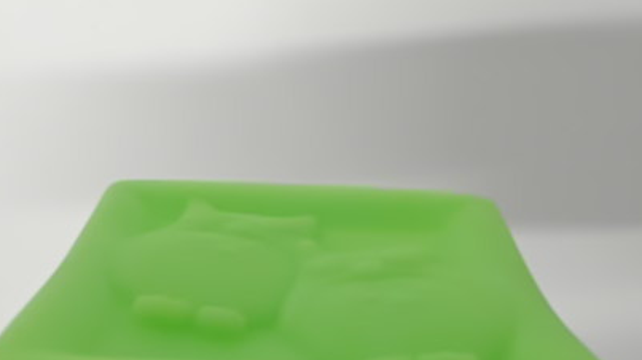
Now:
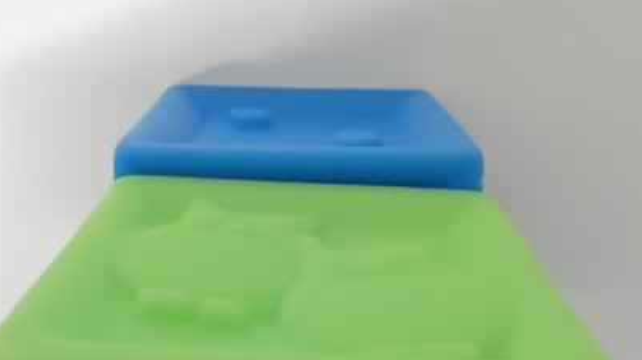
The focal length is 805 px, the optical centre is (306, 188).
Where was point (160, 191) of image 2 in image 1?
moved
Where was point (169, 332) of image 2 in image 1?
moved
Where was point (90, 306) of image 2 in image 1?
moved
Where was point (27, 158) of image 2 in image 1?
out of view
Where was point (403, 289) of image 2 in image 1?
moved
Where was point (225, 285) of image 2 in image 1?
moved
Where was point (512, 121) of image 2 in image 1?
out of view
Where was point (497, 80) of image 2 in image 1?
out of view
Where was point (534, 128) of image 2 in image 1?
out of view
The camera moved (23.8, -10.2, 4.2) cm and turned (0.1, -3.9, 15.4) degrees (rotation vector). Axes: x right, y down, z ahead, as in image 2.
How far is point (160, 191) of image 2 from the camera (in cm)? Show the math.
Match in image 1: it moved, so can't triangulate
Estimated depth: about 10.1 cm
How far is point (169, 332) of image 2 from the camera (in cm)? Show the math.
Match in image 1: it moved, so can't triangulate
Estimated depth: about 7.4 cm
